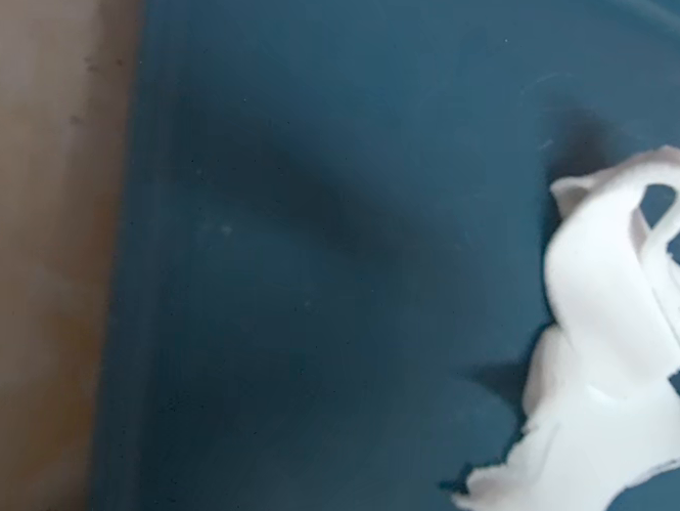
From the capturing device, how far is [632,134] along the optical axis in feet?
0.590

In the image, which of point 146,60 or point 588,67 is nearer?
point 146,60

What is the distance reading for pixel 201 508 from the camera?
0.368 ft

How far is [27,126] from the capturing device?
102 millimetres

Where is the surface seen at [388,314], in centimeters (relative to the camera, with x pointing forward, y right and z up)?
(13.2, 1.0, -1.0)

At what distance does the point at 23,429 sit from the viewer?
10.2 centimetres

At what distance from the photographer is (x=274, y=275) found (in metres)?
0.119

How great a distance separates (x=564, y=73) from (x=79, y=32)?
11.3cm

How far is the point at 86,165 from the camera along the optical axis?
107 millimetres

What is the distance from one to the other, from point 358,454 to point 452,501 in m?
0.025

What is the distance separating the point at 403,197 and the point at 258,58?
38 millimetres

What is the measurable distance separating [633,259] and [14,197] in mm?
129

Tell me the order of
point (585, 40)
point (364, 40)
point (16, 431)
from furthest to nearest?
point (585, 40), point (364, 40), point (16, 431)

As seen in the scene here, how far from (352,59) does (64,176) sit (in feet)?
0.179

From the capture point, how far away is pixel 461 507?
141 mm

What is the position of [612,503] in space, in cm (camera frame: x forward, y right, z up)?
(16.8, 6.6, -5.4)

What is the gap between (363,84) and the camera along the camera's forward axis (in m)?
0.130

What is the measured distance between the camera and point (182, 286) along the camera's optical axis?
0.110 m

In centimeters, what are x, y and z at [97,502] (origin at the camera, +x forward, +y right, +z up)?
(10.0, -3.2, -3.0)

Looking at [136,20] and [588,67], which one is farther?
[588,67]

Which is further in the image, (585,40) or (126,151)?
(585,40)

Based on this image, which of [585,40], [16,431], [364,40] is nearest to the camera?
[16,431]

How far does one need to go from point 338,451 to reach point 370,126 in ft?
0.182
